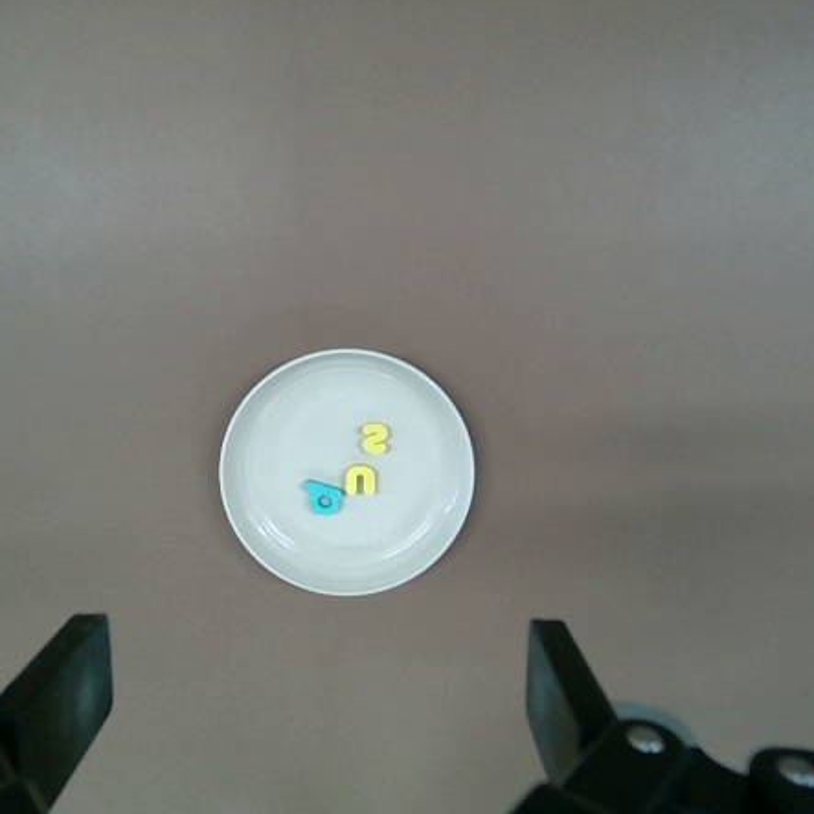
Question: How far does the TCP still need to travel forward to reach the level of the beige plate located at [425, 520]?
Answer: 401 millimetres.

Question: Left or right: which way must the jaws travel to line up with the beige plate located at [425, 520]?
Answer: Right, I think.

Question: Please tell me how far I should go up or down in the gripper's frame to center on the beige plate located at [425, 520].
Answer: It's 105 millimetres down.

